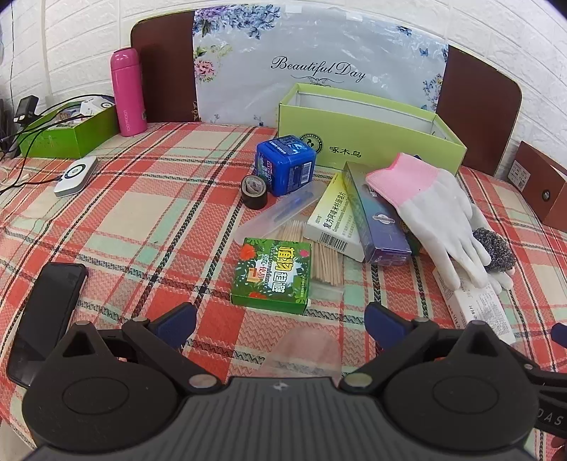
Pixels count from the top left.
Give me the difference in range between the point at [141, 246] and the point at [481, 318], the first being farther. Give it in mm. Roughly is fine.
by 64 millimeters
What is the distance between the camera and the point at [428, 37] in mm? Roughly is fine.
Maybe 313 millimeters.
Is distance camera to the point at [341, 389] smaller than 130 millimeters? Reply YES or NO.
YES.
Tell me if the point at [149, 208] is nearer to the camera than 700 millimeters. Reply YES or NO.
YES.
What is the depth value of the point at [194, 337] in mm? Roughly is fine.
The depth is 188 millimeters.
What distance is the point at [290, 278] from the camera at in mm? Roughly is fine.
The point at [290, 278] sits about 210 millimeters away.
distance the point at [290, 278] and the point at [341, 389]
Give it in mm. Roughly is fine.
Somewhere around 153 millimeters.
